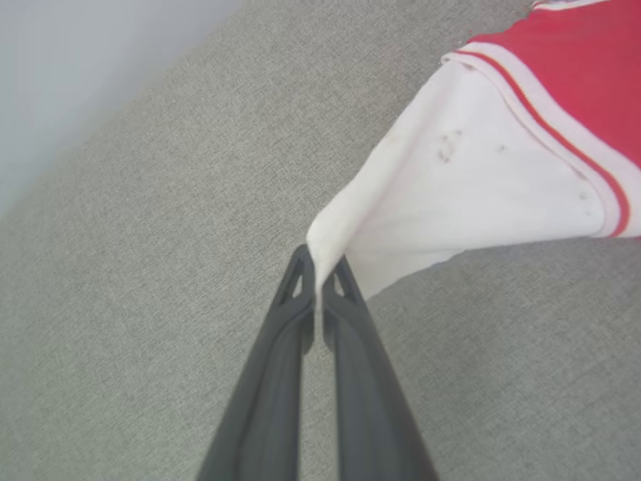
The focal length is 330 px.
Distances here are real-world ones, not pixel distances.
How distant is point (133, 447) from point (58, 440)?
0.219 feet

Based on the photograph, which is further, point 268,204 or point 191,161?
point 191,161

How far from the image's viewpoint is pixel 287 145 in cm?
20.9

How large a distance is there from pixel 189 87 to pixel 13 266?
20.9cm

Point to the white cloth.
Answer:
[440,194]

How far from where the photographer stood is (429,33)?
198 millimetres

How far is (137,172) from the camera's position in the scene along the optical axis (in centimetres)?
24.6

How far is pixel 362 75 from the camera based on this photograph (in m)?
0.205

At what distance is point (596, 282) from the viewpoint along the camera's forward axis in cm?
15.1

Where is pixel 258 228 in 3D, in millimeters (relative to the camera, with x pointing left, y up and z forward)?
(39, 8, 204)

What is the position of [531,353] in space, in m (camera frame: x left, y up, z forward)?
(-0.102, -0.055, 0.154)

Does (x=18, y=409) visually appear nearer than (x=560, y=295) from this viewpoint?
No

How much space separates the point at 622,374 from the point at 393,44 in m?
0.220

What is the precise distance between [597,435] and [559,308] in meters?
0.060

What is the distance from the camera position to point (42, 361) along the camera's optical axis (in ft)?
0.776

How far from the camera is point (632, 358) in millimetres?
144

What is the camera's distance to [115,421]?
0.208 m

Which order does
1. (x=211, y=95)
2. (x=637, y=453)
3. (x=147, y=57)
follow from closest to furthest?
(x=637, y=453) < (x=211, y=95) < (x=147, y=57)
